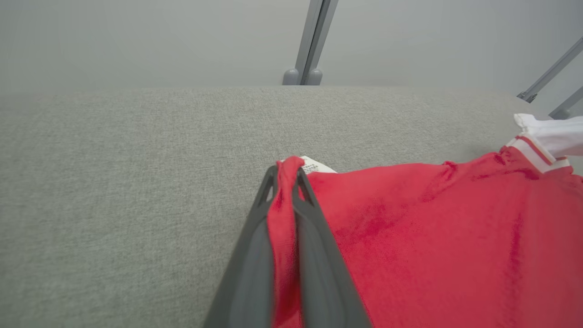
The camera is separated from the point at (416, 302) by 0.128 meters.
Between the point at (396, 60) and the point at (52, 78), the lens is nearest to the point at (52, 78).
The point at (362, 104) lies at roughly 0.285 meters from the camera.
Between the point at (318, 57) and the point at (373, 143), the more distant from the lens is the point at (318, 57).
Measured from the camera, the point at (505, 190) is 0.208 meters away.
